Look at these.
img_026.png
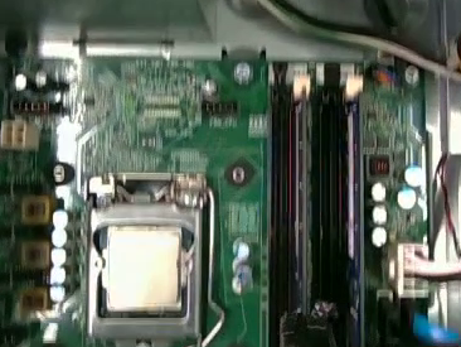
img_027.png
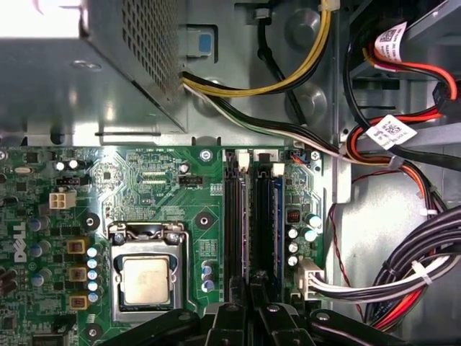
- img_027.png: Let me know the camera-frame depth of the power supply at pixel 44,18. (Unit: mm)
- 46 mm
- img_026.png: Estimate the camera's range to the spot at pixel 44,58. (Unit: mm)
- 219 mm
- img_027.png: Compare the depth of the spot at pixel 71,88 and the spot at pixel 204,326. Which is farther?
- the spot at pixel 204,326
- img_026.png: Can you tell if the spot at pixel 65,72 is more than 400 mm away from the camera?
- no
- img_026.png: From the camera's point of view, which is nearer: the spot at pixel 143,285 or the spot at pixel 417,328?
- the spot at pixel 417,328
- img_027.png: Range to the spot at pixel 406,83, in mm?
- 198 mm
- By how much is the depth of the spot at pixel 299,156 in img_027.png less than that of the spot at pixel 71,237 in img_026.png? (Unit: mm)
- 31 mm
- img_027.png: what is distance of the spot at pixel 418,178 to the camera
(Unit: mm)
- 161 mm
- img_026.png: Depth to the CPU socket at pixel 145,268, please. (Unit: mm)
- 209 mm
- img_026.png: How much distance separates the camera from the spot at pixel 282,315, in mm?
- 209 mm
